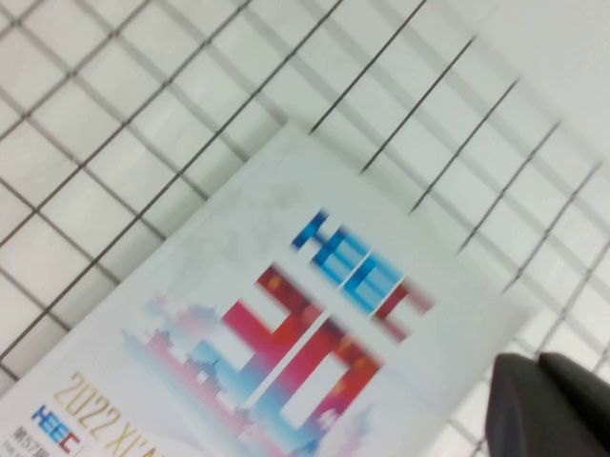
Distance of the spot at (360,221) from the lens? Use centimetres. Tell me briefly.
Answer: The distance from the camera to the spot at (360,221) is 44 cm.
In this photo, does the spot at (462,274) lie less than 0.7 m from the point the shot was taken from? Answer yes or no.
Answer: Yes
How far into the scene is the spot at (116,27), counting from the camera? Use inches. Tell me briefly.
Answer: The camera sees the spot at (116,27) at a depth of 17 in.
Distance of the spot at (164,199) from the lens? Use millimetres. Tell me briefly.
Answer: Looking through the camera, the spot at (164,199) is about 406 mm away.
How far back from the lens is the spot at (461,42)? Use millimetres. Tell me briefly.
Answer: The spot at (461,42) appears at a camera distance of 488 mm.
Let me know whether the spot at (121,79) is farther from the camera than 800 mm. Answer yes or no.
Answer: No
